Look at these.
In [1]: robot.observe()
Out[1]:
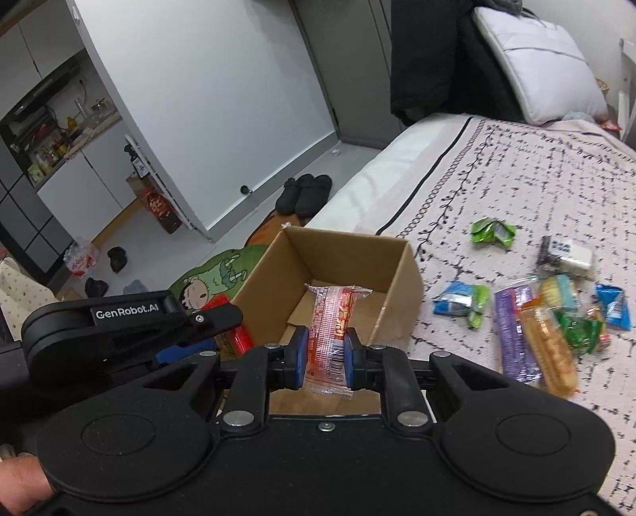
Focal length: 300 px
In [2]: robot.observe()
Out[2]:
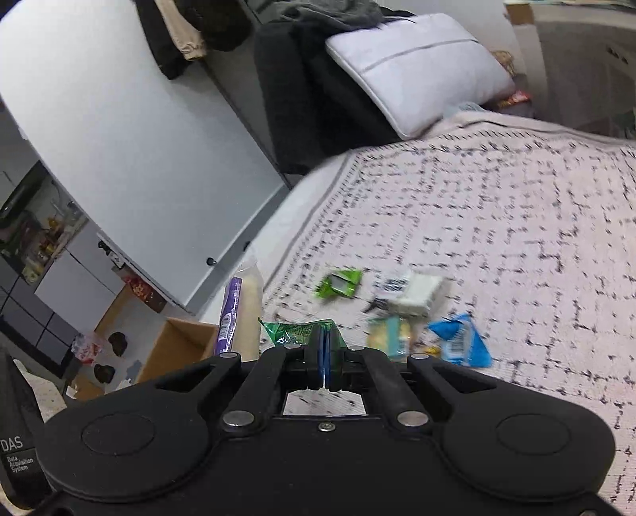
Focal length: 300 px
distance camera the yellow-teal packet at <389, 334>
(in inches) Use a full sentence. The distance from the camera to the yellow-teal packet at <389, 334> comes out to 10.7 inches.
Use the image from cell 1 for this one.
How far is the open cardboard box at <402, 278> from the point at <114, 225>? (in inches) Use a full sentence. The straight-line distance between the open cardboard box at <402, 278> and the point at <114, 225> is 93.3 inches.
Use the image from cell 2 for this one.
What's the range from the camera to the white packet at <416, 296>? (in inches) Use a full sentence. The depth of the white packet at <416, 296> is 10.9 inches.
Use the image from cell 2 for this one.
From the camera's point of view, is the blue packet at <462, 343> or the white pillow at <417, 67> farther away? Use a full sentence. Depth comparison of the white pillow at <417, 67> and the blue packet at <462, 343>: the farther is the white pillow.
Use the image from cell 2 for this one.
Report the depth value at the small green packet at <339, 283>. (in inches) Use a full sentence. The range from the camera to the small green packet at <339, 283> is 13.9 inches.
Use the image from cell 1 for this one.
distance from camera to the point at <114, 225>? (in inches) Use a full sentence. From the lens, the point at <114, 225> is about 73.3 inches away.
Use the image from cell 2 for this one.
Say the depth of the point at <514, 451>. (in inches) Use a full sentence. The image puts the point at <514, 451> at a depth of 1.6 inches.
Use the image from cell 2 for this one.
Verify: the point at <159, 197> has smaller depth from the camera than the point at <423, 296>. no
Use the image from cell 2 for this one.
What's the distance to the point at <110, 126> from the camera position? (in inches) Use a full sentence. The point at <110, 126> sits 36.9 inches from the camera.
